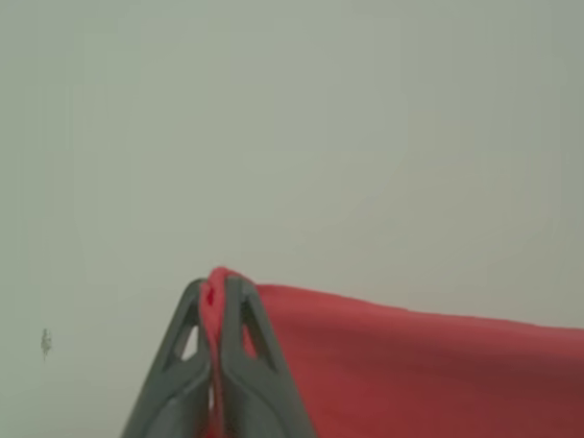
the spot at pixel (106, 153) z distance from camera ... 0.227 m.
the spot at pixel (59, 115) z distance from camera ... 0.212 m.
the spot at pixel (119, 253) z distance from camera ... 0.215 m.
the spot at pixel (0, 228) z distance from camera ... 0.177 m.
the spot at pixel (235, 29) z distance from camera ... 0.349 m.
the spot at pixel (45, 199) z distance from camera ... 0.189 m.
